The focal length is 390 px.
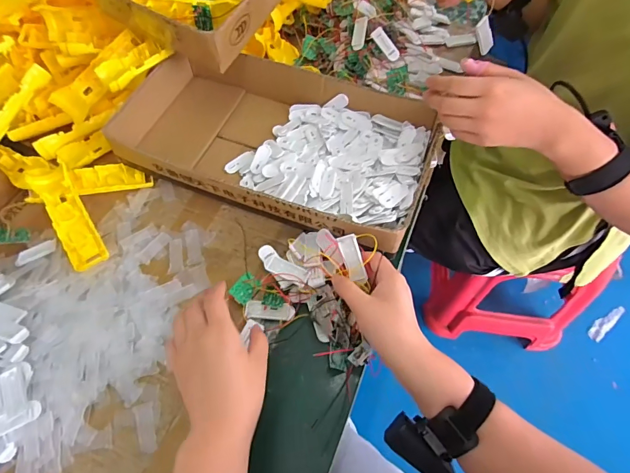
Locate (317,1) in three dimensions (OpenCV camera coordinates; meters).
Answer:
(0.004, -0.404, 0.668)

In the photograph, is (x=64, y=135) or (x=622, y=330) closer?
(x=64, y=135)

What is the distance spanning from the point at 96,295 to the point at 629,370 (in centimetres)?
136.4

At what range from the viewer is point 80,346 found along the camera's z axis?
0.428 m

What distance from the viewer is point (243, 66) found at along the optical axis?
0.610 metres

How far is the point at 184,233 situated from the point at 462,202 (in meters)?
0.497

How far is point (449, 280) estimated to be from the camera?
1.072 metres

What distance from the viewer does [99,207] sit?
56.8 cm

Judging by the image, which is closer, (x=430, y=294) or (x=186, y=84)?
(x=186, y=84)

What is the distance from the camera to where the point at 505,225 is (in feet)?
2.234

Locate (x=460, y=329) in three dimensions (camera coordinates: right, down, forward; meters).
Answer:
(0.430, 0.275, 1.147)

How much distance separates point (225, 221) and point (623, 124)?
52.7 centimetres

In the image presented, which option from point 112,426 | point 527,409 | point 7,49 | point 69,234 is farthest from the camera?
point 527,409

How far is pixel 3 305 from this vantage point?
0.461 metres

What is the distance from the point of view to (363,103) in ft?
1.880

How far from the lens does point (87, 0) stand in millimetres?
631

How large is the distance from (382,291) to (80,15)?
62.6 centimetres

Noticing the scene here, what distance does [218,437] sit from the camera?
0.987 feet

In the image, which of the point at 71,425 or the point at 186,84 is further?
the point at 186,84

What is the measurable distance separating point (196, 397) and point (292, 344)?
14.9cm

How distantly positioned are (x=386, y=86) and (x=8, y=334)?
610 mm

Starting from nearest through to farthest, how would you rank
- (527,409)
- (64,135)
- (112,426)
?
(112,426) < (64,135) < (527,409)

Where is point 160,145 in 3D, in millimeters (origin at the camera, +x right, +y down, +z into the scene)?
(-225, -133, 566)
